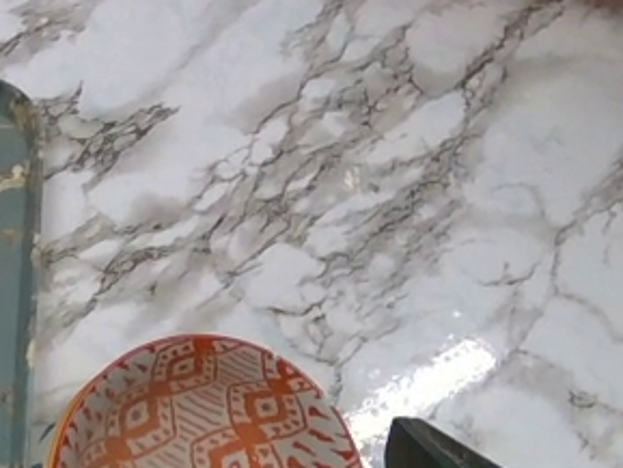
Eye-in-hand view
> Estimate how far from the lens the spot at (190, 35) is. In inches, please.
20.1 in
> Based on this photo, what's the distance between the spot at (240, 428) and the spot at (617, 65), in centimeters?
33.5 cm
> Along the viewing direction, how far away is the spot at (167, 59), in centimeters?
49.8 cm
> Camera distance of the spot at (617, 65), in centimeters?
53.8 cm
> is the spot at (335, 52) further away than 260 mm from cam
yes
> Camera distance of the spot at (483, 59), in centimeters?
52.8 cm
